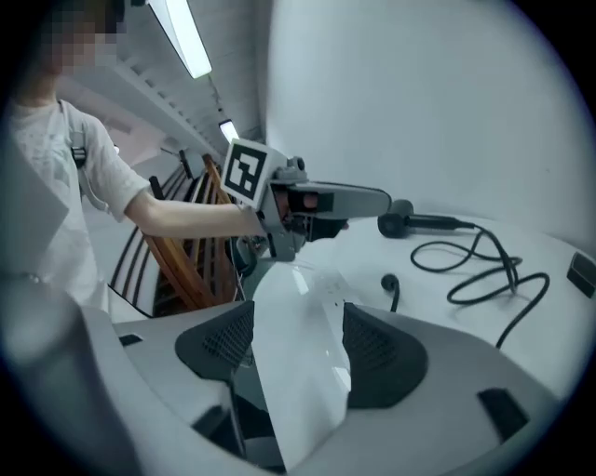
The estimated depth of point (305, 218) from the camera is 19 cm.
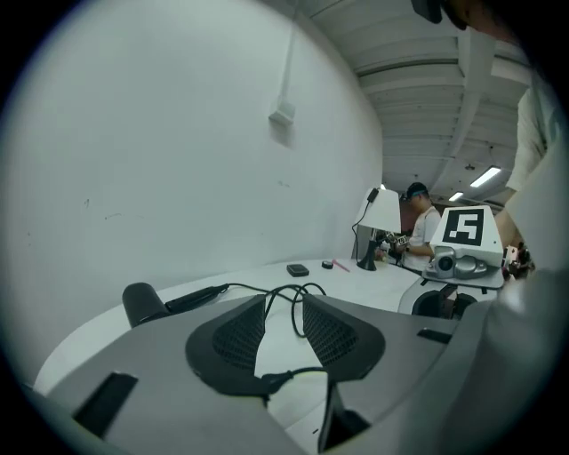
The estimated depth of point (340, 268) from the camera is 55 cm.
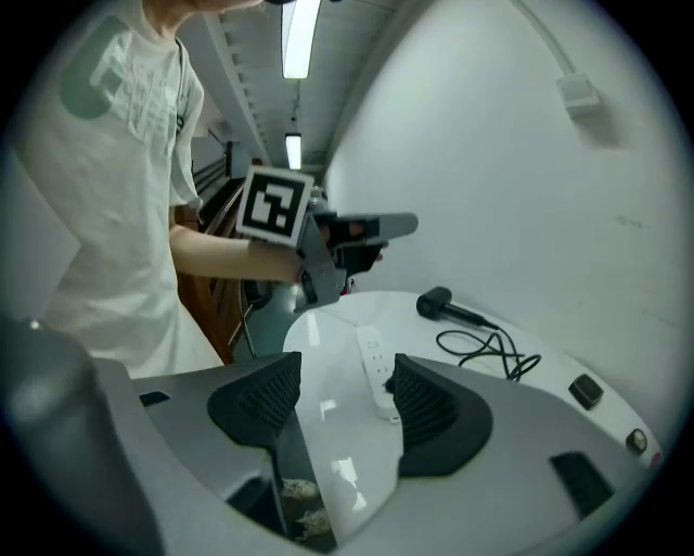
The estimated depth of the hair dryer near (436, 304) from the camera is 40 cm.
